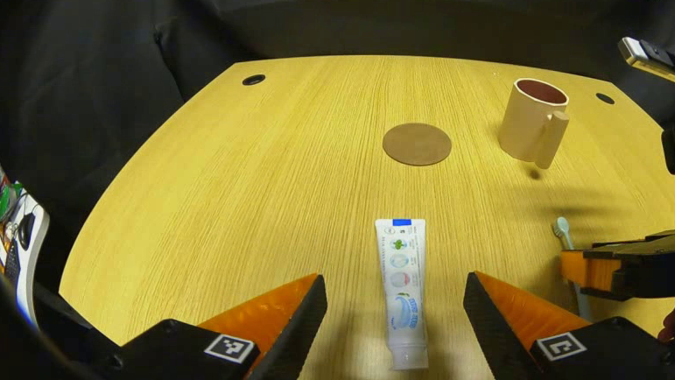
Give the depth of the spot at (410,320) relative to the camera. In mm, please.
about 178 mm
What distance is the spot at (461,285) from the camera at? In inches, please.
about 8.4 in
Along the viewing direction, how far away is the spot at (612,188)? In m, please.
about 0.235 m
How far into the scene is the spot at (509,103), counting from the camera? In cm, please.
about 27.9 cm
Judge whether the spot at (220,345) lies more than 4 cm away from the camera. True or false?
true
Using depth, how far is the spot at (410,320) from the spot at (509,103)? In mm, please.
about 296 mm
